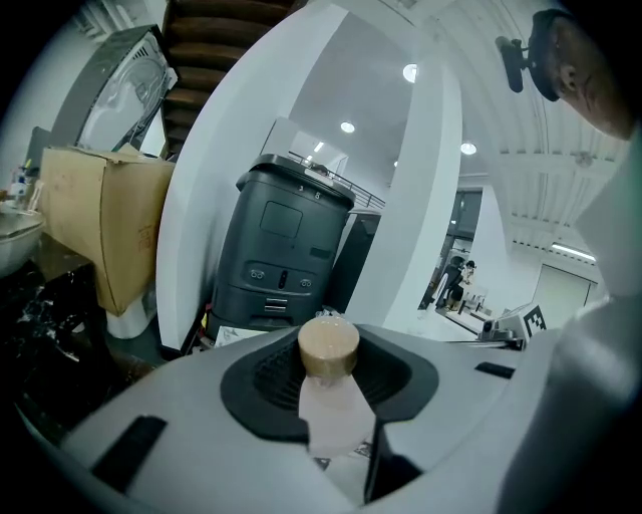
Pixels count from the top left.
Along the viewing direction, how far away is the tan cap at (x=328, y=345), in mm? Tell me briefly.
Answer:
The camera is 88 mm from the tan cap at (x=328, y=345).
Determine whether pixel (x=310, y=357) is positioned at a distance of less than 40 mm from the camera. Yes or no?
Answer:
no
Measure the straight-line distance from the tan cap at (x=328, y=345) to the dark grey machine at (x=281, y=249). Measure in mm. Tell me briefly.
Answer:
Best guess: 580 mm.
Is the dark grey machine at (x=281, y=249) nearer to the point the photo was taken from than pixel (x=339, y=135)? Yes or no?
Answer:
yes
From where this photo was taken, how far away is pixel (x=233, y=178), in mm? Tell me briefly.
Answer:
That's 819 mm.
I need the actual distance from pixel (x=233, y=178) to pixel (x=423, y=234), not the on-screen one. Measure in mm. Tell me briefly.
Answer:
That's roughly 1070 mm.
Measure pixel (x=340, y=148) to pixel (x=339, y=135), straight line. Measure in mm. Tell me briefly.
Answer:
About 533 mm.
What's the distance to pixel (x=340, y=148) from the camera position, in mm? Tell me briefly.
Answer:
Around 5094 mm.
